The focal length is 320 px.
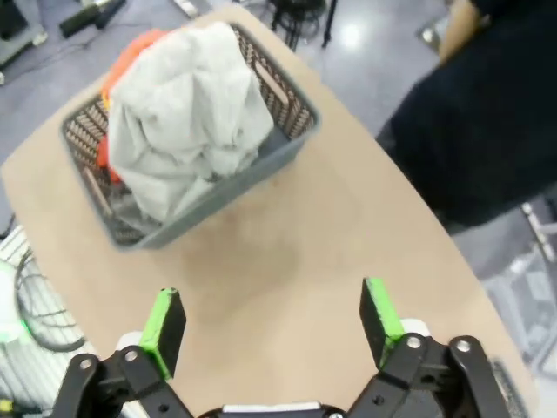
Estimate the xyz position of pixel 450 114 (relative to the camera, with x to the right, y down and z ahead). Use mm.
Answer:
(303, -184, 484)

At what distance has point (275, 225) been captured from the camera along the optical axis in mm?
486

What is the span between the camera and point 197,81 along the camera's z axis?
0.273 metres

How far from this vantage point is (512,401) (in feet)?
1.266

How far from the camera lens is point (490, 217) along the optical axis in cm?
56.3

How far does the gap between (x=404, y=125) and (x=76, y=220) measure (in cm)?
66.5

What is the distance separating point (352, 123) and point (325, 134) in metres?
0.059

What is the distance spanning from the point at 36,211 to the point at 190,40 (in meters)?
0.409

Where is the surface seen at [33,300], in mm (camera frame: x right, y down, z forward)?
(-547, 184, 539)

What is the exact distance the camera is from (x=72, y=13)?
146.1cm

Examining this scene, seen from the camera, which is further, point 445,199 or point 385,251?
point 445,199

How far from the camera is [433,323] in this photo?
48.6 cm

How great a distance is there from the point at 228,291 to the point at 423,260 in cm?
32.7

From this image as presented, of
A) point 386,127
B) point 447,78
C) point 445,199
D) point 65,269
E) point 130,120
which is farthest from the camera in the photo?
point 386,127

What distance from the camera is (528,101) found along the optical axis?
33.0cm

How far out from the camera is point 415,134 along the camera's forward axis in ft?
1.964

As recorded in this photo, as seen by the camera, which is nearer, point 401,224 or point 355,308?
point 355,308

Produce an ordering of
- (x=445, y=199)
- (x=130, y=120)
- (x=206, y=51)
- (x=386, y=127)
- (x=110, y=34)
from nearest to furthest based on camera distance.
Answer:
(x=206, y=51)
(x=130, y=120)
(x=445, y=199)
(x=386, y=127)
(x=110, y=34)

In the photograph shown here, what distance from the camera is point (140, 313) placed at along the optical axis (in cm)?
44.0

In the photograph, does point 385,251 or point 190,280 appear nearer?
point 190,280

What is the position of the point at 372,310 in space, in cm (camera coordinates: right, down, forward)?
(3.6, 3.6, 11.6)

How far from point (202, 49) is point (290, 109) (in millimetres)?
182

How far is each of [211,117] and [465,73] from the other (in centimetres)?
42.6
